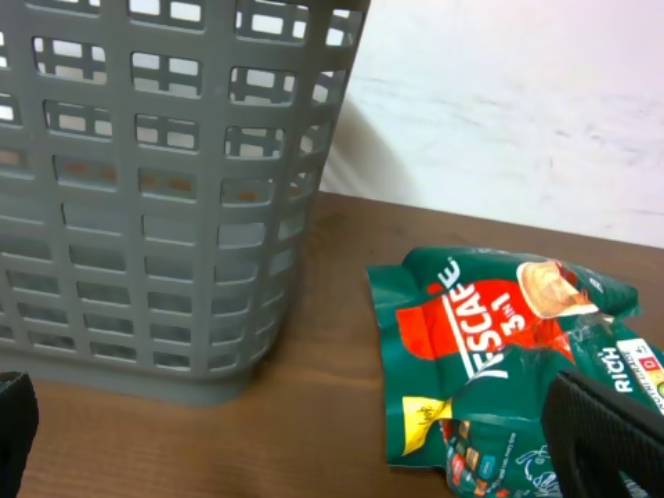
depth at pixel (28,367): 27.6cm
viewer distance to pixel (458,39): 53.7cm
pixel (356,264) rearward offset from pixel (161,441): 21.7cm
